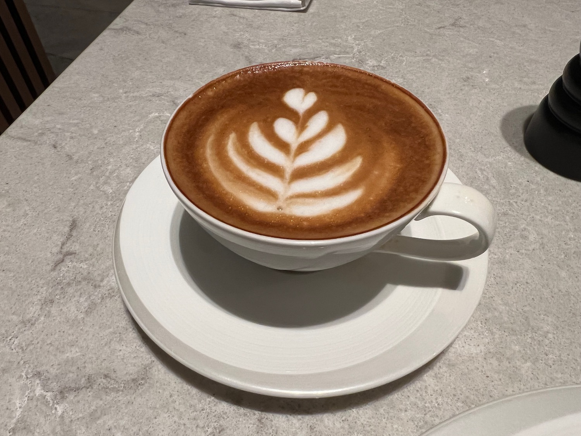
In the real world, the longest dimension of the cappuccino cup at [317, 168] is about 0.141 m.
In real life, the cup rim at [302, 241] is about 0.102 m long.
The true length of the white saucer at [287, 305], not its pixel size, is 0.141 m.
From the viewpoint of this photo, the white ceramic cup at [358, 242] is 0.227 m away.
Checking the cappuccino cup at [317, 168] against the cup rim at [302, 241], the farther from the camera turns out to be the cappuccino cup.
